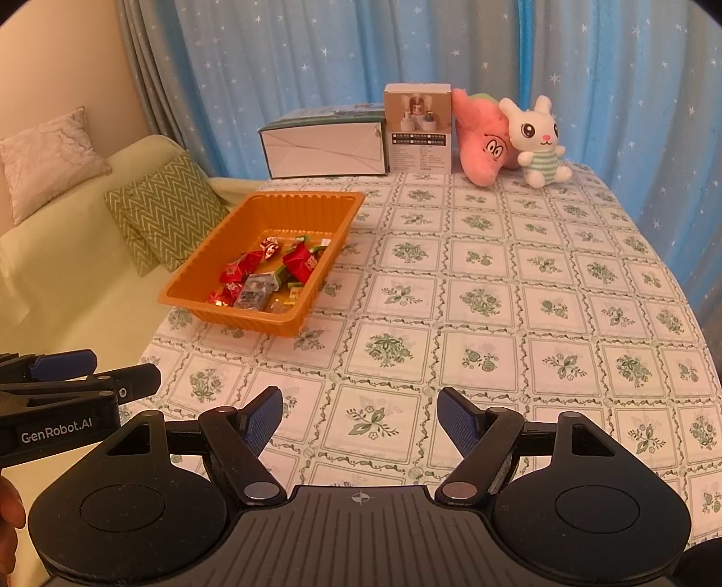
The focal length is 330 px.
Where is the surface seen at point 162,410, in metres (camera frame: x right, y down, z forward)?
(-0.236, 0.116, 0.342)

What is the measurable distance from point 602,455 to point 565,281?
42.2 cm

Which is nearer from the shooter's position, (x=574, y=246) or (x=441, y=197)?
(x=574, y=246)

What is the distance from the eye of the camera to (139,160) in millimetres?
1062

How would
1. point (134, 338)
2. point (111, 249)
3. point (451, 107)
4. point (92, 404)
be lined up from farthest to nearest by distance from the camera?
point (111, 249) > point (134, 338) > point (451, 107) > point (92, 404)

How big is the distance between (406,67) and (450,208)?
535 mm

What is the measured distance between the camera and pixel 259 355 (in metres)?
0.387

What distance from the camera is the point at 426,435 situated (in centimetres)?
29.9

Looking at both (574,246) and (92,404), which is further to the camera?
(574,246)

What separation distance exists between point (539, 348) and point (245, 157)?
1336 millimetres

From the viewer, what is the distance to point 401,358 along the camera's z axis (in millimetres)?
363

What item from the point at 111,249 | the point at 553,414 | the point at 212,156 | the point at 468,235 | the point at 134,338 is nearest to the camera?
the point at 553,414

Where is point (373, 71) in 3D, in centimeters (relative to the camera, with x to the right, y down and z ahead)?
(3.9, -72.5, 82.6)

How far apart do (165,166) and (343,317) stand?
3.853 feet

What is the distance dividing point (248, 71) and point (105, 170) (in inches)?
26.47

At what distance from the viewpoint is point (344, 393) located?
0.341 metres

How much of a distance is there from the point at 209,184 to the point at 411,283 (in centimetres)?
117.8

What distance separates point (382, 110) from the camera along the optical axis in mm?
643

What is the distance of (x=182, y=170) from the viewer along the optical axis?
1.119 metres

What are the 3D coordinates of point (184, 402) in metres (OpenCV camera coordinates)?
(-0.206, 0.105, 0.349)

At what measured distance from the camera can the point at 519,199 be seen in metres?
0.559

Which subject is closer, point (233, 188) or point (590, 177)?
point (590, 177)

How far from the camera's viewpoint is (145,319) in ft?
3.082
